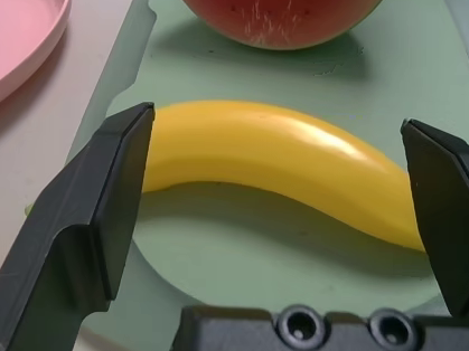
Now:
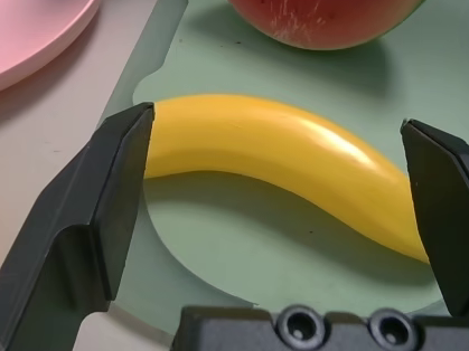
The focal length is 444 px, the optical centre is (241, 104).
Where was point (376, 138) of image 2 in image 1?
[362, 131]
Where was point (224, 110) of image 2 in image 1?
[201, 116]
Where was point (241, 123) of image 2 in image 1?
[220, 127]
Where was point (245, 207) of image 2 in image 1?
[233, 216]
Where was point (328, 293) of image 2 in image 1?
[329, 297]
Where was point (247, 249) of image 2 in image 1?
[240, 260]
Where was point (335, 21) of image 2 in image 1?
[307, 19]
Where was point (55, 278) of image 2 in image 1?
on the gripper
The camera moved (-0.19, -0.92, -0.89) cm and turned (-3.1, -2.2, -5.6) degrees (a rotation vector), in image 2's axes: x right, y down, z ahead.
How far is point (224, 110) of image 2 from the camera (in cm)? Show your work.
Same point in image 1: (201, 116)
Lens distortion: small
Without the rotation = (201, 116) rotated by (3.1, 2.2, 5.6) degrees = (218, 89)
Disparity in y = 89 - 110 = -21 px
Pixels from centre = 89 - 104 = -15 px
Depth = (focal length · move down - pixels from centre · move ahead) / disparity = (444 · (-0.92) - (-15) · (-0.89)) / (-21) = (-408.48 - 13.35) / (-21) = -421.83 / (-21) = 20.1 cm
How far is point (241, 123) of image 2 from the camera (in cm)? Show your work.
Same point in image 1: (220, 127)
Lens distortion: small
Without the rotation = (220, 127) rotated by (3.1, 2.2, 5.6) degrees = (236, 102)
Disparity in y = 102 - 123 = -21 px
Pixels from centre = 102 - 104 = -2 px
Depth = (focal length · move down - pixels from centre · move ahead) / disparity = (444 · (-0.92) - (-2) · (-0.89)) / (-21) = (-408.48 - 1.78) / (-21) = -410.26 / (-21) = 19.5 cm
